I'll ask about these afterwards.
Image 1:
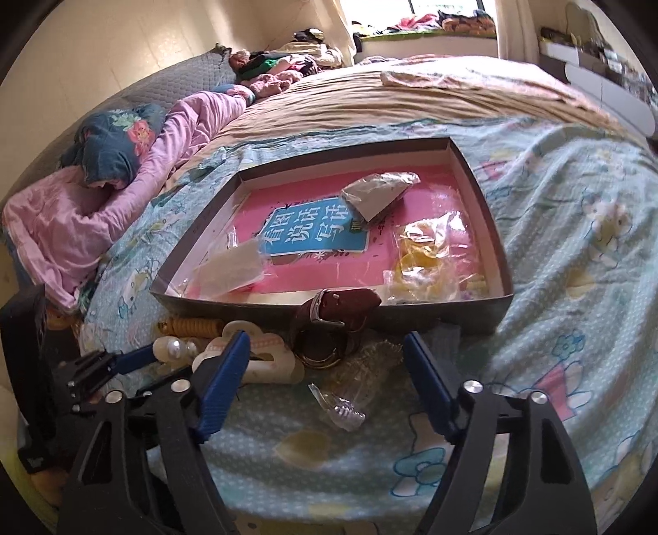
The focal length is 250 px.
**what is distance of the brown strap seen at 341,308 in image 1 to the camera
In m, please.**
0.11 m

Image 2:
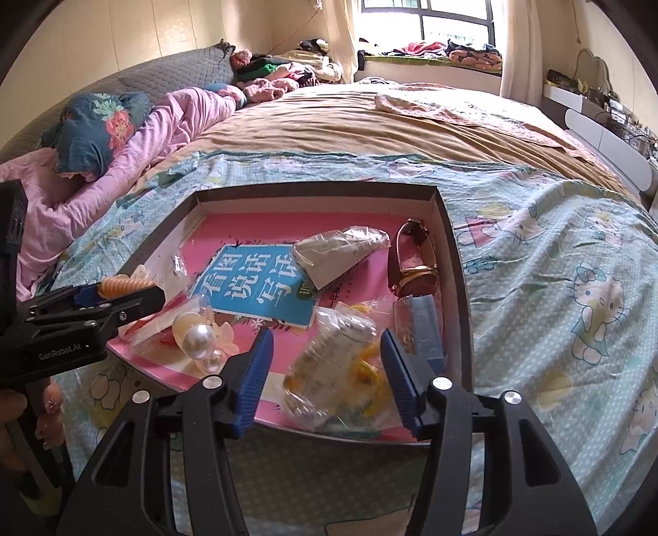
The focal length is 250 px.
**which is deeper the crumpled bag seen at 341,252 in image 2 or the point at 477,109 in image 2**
The point at 477,109 in image 2

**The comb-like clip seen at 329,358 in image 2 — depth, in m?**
0.13 m

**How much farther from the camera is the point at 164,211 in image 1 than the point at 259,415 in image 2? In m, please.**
0.34 m

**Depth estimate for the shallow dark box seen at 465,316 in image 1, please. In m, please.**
0.12 m

